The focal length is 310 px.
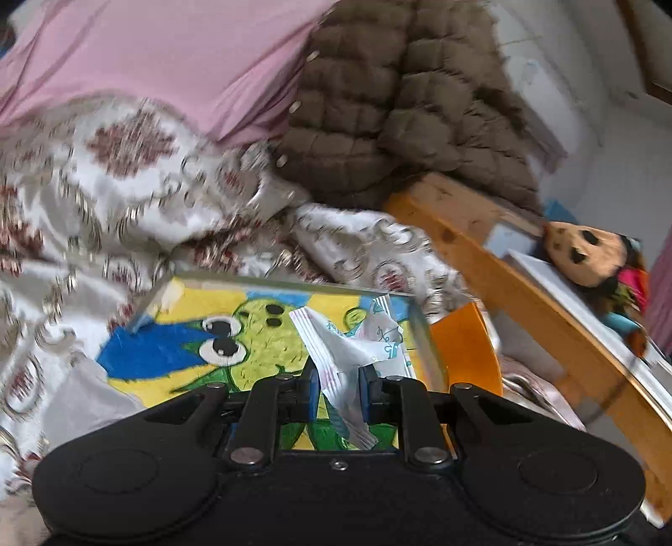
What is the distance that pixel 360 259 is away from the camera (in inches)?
19.88

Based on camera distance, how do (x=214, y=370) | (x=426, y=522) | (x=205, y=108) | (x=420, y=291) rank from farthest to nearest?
(x=205, y=108) → (x=420, y=291) → (x=214, y=370) → (x=426, y=522)

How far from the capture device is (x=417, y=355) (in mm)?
380

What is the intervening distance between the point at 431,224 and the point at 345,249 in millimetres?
159

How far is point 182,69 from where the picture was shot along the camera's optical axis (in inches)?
23.83

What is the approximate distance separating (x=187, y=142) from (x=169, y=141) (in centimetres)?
3.7

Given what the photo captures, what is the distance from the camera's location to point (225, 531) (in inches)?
1.49

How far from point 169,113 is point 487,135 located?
0.696m

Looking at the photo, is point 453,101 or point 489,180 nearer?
point 453,101

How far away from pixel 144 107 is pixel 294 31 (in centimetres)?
51.9

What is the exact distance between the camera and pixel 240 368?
1.058 ft

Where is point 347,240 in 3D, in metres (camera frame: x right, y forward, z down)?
(0.013, 0.528, -0.085)

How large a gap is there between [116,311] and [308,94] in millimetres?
602

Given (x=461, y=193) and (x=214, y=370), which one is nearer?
(x=214, y=370)

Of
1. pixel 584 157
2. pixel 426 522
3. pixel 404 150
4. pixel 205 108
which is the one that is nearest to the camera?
pixel 426 522

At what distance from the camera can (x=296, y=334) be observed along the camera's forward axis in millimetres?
383

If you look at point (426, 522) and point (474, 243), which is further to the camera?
point (474, 243)

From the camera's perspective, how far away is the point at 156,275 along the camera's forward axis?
424mm

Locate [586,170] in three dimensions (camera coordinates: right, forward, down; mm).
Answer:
(2046, 1867, -995)

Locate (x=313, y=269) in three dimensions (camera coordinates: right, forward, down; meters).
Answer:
(-0.046, 0.545, -0.037)

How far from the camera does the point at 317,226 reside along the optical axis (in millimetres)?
566

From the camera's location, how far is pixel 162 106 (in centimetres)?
50.9

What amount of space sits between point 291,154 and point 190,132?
235 mm
